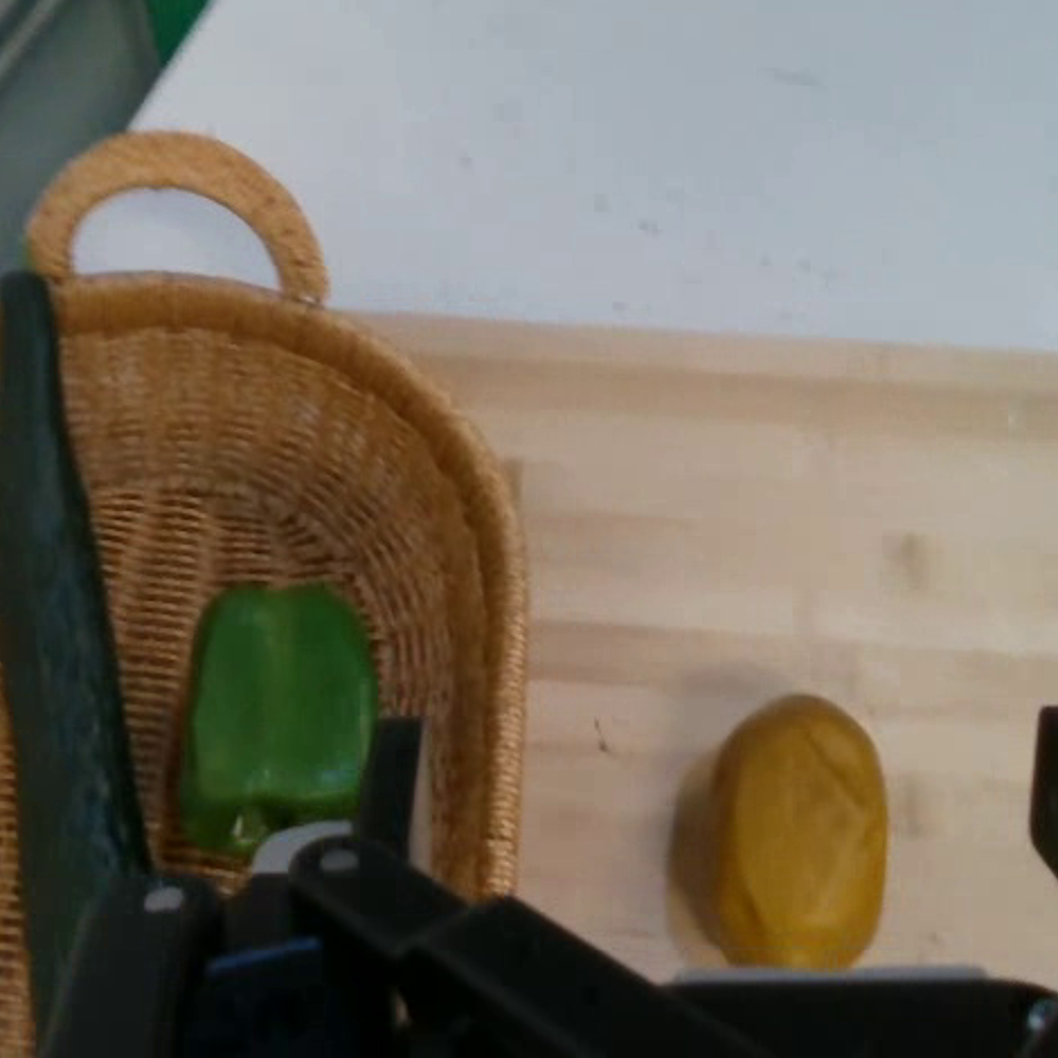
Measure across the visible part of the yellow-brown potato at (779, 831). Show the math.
True size ≈ 5.3 cm
Endpoints: (705, 831), (885, 831)
Apparent size = 885 - 705 = 180 px
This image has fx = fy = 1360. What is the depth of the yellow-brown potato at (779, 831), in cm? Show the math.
Distance = focal length * true size / apparent size = 1360 * 5.3 / 180 = 40.0 cm
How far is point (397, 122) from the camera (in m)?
0.646
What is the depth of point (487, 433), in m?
0.545
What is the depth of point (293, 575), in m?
0.503
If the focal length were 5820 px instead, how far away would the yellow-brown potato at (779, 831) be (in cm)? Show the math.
Distance = focal length * true size / apparent size = 5820 * 5.3 / 180 = 171.4 cm
